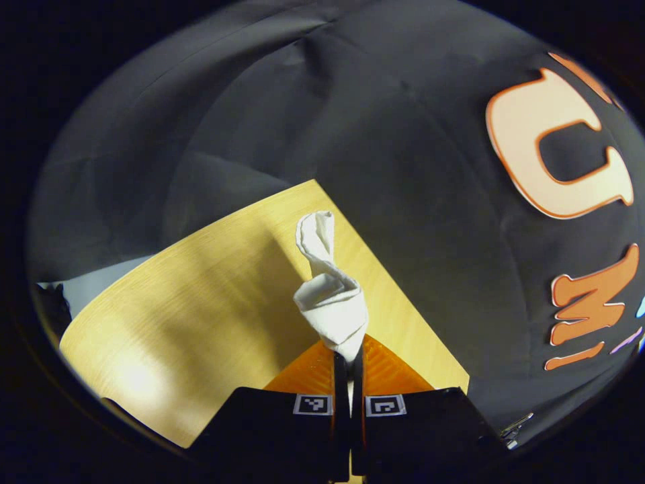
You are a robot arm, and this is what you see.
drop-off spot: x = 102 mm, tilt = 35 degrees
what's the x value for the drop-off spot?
the x value for the drop-off spot is 102 mm.
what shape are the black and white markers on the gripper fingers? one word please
square
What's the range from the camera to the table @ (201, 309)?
roughly 23.6 cm
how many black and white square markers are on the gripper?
there are two square markers on the gripper.
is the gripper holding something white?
yes, it's holding a piece of white cloth-like material.
